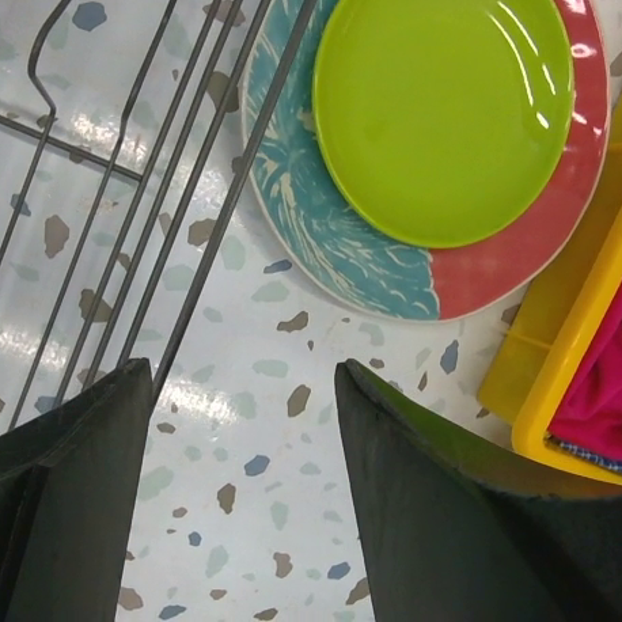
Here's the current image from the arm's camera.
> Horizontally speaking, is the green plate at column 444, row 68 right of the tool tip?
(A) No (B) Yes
(B)
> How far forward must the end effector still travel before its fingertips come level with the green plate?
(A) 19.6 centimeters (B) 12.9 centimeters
(A)
